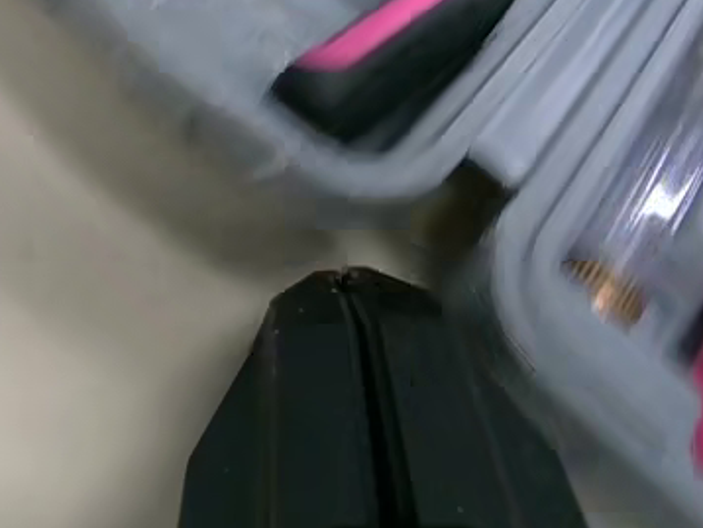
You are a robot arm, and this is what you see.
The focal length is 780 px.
point 83,456 camera range (millimetres) ... 82
camera depth of point 409,383 (millimetres) ... 70
point 328,277 range from camera (millimetres) ... 90
